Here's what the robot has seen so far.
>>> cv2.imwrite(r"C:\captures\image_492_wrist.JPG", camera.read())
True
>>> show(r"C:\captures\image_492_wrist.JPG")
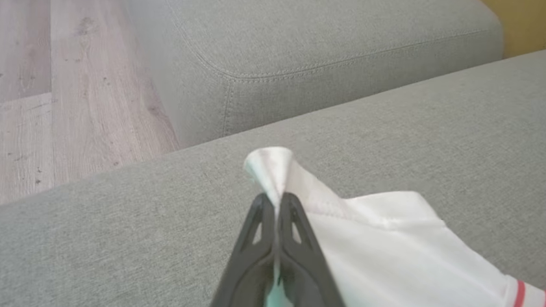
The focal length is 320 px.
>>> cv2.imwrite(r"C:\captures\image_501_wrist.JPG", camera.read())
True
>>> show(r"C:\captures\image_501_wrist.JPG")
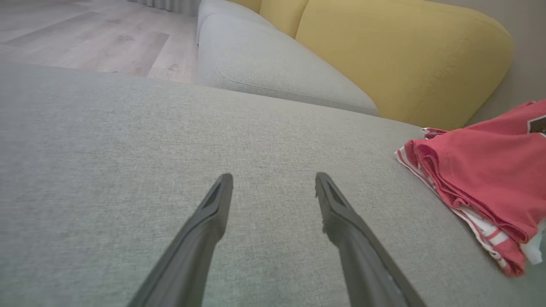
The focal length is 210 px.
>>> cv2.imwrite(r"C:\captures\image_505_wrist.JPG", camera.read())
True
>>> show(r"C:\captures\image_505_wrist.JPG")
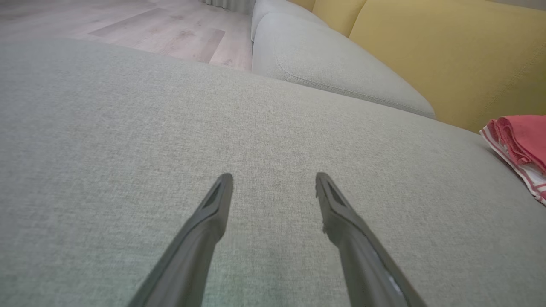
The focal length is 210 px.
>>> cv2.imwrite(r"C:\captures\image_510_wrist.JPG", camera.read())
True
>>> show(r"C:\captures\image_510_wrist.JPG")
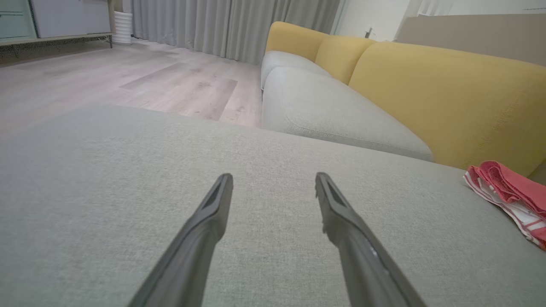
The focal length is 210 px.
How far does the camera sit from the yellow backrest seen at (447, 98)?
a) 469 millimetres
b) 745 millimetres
b
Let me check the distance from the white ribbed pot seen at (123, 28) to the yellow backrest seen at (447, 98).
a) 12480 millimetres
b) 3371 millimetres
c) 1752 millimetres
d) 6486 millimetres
b
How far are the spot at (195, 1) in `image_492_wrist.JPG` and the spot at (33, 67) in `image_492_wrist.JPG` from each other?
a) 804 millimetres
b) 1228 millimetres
a
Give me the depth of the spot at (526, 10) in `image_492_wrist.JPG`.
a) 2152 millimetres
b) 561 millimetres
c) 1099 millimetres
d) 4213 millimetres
b
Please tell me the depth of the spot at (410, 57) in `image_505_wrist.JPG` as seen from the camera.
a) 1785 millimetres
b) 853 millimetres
b
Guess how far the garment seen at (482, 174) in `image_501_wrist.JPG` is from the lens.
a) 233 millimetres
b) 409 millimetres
a
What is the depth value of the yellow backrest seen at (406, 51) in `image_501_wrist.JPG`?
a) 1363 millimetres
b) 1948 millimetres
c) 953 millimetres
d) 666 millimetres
d
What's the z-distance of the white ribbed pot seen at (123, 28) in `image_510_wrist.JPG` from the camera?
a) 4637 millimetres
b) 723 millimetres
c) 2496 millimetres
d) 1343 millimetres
c
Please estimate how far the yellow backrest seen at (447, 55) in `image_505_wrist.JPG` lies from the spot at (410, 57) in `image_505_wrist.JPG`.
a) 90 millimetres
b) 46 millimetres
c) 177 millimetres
c
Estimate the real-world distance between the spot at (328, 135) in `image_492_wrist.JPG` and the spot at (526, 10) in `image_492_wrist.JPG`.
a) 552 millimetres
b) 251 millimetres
a
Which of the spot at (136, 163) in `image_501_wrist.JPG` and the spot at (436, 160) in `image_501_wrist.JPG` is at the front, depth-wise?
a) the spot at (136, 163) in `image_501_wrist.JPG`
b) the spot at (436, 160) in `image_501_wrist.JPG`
a
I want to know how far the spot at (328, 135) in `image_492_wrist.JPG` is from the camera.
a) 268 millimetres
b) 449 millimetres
a
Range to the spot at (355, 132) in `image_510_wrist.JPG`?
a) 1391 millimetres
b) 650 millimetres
b
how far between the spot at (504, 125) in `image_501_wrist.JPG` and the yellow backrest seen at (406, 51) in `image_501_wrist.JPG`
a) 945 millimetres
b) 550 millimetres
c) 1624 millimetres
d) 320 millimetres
b
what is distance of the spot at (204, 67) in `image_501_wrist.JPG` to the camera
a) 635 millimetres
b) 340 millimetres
a
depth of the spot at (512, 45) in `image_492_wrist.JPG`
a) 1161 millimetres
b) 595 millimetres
b
